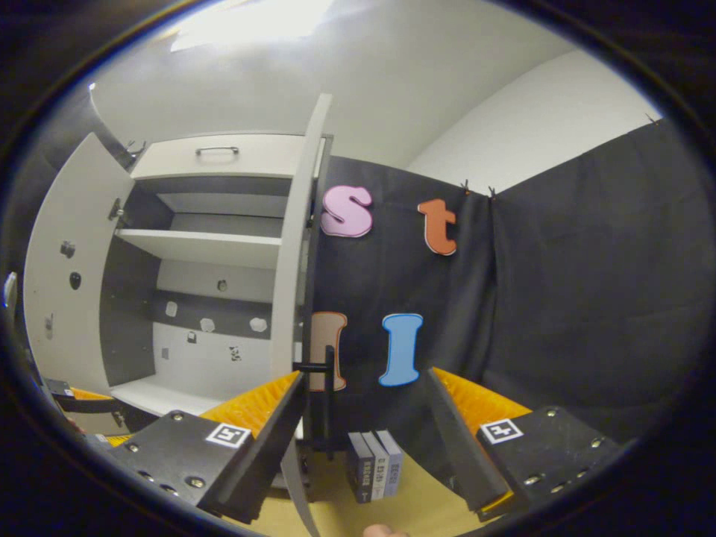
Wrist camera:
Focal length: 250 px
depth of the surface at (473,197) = 95.0 cm.
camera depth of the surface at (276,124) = 150.8 cm.
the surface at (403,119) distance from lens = 150.5 cm.
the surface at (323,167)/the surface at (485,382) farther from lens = The surface at (485,382).
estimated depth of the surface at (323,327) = 71.6 cm.
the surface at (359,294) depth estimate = 75.9 cm.
